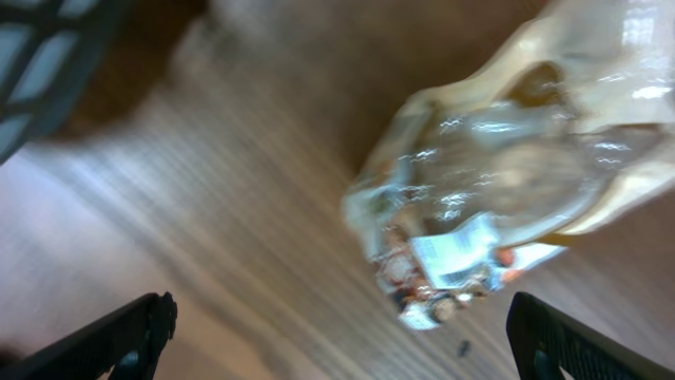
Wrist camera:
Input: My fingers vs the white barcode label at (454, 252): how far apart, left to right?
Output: right 0.060 metres
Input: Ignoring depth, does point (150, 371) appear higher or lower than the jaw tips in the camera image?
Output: lower
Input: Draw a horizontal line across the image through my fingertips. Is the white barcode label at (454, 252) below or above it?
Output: above
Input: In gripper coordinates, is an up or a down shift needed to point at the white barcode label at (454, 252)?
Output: down
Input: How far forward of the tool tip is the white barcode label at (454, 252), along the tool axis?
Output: 0.073 metres
